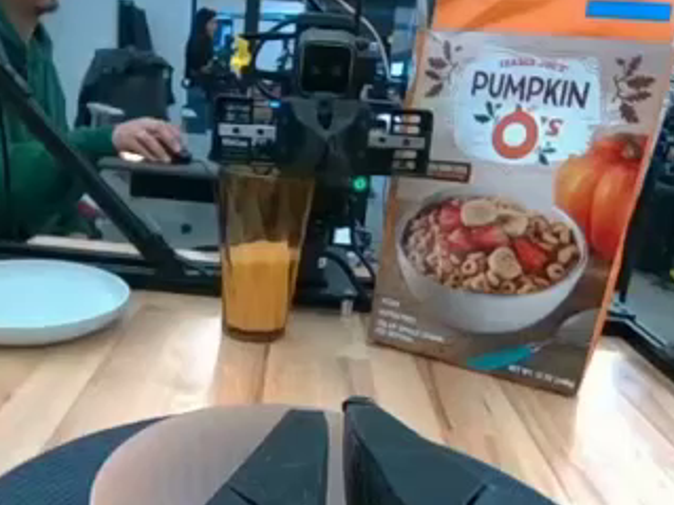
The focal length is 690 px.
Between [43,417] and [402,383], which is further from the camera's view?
[402,383]

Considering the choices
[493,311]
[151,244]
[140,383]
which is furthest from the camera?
[151,244]

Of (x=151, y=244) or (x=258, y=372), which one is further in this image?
(x=151, y=244)

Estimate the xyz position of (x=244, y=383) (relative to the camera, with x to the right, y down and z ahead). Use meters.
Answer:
(-0.076, 0.107, 0.548)

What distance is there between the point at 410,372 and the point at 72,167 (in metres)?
0.41

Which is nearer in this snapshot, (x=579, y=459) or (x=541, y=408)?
(x=579, y=459)

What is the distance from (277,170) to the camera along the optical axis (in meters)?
0.59

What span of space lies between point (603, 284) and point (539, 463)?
175 mm

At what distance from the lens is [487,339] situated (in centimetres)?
62.3

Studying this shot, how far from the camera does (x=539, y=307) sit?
603 millimetres

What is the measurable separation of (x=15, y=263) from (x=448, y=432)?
46.6 cm

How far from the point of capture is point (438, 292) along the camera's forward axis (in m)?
0.63

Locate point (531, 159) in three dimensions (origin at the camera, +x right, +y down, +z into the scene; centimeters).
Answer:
(15.9, -7.6, 59.0)

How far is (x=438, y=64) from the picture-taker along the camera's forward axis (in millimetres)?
607

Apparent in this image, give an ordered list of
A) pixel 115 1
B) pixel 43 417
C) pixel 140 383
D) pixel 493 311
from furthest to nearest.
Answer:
pixel 115 1, pixel 493 311, pixel 140 383, pixel 43 417

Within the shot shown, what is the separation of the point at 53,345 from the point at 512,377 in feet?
1.33

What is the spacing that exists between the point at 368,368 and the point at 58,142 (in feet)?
1.30

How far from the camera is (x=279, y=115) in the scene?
0.56 m

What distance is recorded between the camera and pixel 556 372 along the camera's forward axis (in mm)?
605

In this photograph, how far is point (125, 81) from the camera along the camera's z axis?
12.617 feet

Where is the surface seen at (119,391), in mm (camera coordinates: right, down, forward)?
(-168, 107, 507)

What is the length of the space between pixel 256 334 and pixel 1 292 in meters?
0.26

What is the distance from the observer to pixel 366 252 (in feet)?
2.65
